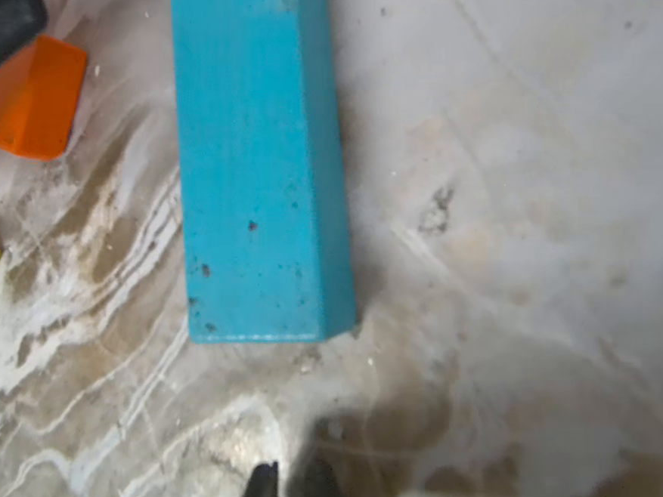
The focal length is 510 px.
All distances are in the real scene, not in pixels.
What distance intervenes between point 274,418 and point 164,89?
0.074m

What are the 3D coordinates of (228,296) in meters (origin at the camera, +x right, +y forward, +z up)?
(-0.019, 0.092, -0.008)

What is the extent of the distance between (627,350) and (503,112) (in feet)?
0.127

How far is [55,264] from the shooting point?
133 millimetres

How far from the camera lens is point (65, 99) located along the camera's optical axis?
12.6cm

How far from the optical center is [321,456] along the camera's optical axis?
10.1 cm

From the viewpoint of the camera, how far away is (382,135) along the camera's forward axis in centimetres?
9.5

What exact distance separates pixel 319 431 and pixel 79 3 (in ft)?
0.391

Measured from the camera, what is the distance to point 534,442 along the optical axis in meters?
0.086

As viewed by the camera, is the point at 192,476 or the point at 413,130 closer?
the point at 413,130

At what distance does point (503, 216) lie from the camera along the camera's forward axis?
0.285 ft

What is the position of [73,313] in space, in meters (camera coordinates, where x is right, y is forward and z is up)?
(-0.068, 0.130, -0.016)

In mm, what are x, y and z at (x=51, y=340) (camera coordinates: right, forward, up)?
(-76, 133, -23)

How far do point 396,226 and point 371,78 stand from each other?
0.027 m

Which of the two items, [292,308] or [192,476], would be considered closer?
[292,308]

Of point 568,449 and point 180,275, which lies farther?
point 180,275

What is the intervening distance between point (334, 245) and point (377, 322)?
1.7 cm

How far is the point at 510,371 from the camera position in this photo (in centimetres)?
8.7

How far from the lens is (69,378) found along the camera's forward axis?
0.427 feet

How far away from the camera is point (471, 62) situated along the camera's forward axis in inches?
3.47

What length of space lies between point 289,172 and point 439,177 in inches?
1.05
